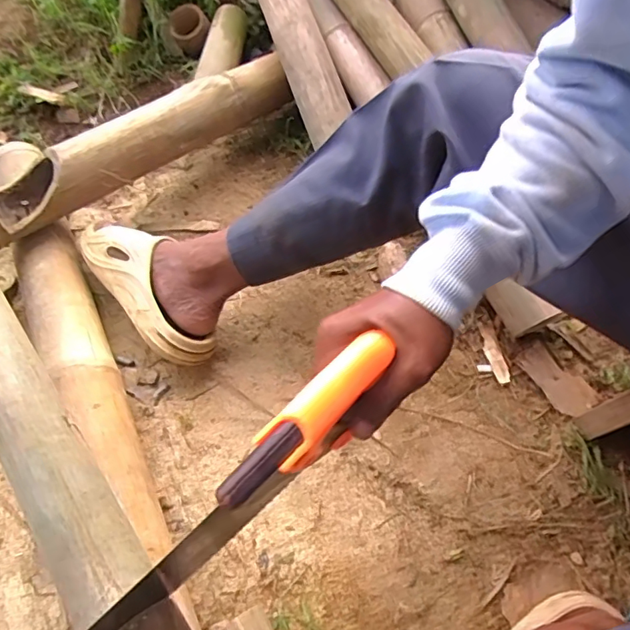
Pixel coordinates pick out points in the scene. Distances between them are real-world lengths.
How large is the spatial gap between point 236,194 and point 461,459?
52.1 cm

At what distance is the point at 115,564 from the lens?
376mm

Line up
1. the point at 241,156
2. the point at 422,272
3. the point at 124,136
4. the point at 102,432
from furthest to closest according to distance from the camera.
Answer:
the point at 241,156
the point at 124,136
the point at 102,432
the point at 422,272

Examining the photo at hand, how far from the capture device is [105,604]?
14.08 inches

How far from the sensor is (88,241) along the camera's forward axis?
25.97 inches

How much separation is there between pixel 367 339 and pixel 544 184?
6.03 inches

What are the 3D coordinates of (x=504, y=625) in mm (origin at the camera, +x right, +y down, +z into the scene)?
(182, 299, 511)

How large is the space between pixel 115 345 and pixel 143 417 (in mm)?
113

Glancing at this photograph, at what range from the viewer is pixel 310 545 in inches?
21.24

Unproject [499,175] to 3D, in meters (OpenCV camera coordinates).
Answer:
(0.123, -0.094, 0.349)

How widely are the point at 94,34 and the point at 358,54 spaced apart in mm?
557

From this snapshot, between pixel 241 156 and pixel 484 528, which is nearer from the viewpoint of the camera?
pixel 484 528

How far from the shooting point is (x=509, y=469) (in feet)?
1.942

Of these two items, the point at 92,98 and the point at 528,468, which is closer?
the point at 528,468

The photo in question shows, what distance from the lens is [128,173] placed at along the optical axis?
71.2 centimetres

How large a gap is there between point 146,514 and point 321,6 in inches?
31.26

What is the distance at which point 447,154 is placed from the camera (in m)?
0.470

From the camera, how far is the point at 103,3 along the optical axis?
953 millimetres

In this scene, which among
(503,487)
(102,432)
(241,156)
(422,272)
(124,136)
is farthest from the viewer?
(241,156)

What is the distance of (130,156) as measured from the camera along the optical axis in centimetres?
70.5

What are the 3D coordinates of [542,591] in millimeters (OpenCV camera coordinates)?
(224, 273, 525)

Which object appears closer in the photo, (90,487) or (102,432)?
(90,487)

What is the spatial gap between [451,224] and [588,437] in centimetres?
39.0
